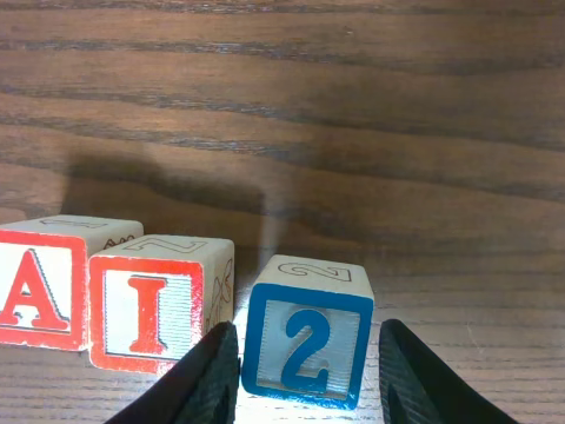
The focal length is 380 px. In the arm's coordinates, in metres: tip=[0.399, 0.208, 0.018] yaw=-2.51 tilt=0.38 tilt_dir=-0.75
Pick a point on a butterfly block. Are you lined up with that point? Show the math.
Butterfly block: pixel (161, 277)
Where the gripper would land: (302, 350)
Error right in the picture ≈ -0.035 m
Error up in the picture ≈ 0.018 m
Picture right, in the arm's axes = (cos(yaw), sin(yaw)) = (cos(-2.51), sin(-2.51)) = (-0.807, -0.590)
Picture up, in the arm's axes = (-sin(yaw), cos(yaw)) = (0.590, -0.807)
Move = error right * picture right + error up * picture up = -0.035 * (-0.807, -0.590) + 0.018 * (0.590, -0.807) = (0.039, 0.006) m
New position = tip + move = (0.399, 0.208) + (0.039, 0.006) = (0.438, 0.214) m
Distance to move = sqrt(0.039^2 + 0.006^2) = 0.039 m
Lined up (within 0.02 m)? 0.039 >= 0.02, so no
